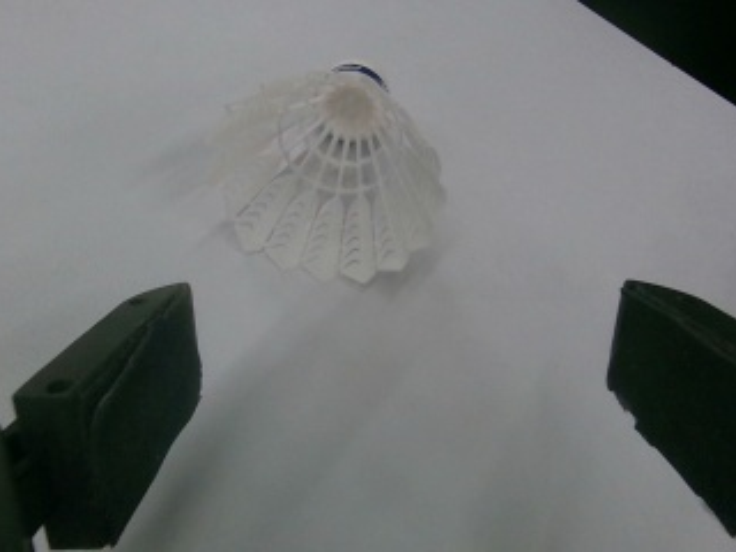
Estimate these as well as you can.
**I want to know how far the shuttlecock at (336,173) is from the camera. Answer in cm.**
About 17.4 cm from the camera.

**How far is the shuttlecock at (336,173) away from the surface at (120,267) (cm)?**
I get 7.7 cm.

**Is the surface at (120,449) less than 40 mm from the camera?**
no

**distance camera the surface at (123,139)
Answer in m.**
0.156 m from the camera.

